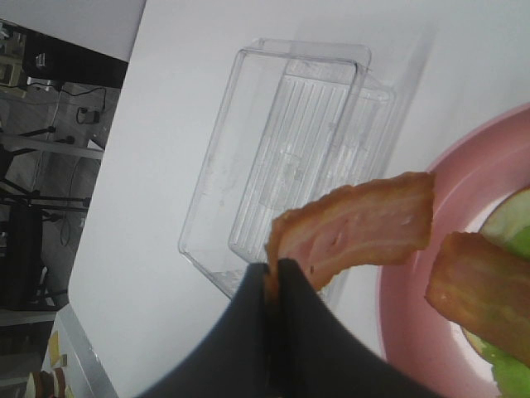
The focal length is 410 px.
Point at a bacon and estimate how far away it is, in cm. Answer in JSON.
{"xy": [479, 282], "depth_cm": 20.6}
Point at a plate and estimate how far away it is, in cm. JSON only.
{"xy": [484, 167], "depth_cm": 22.9}
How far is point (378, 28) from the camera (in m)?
0.310
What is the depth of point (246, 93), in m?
0.392
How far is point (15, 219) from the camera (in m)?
2.224
